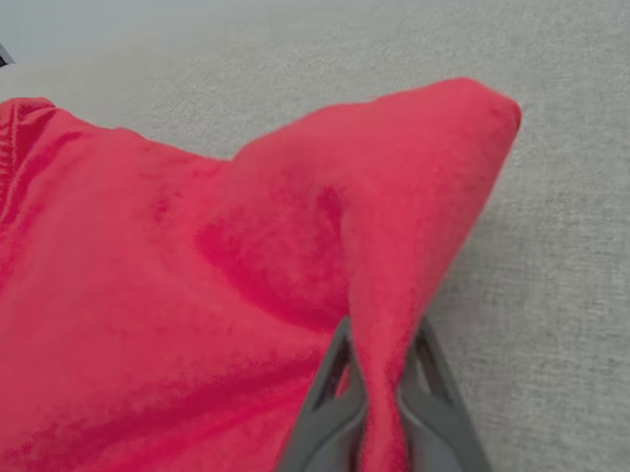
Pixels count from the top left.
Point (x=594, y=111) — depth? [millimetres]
178 millimetres
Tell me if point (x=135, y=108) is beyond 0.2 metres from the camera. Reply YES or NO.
YES
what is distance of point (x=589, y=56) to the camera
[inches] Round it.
8 inches
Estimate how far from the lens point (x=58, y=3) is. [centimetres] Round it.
88 centimetres
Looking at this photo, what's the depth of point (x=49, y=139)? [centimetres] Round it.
22 centimetres
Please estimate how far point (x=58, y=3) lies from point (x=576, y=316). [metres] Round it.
0.96 metres
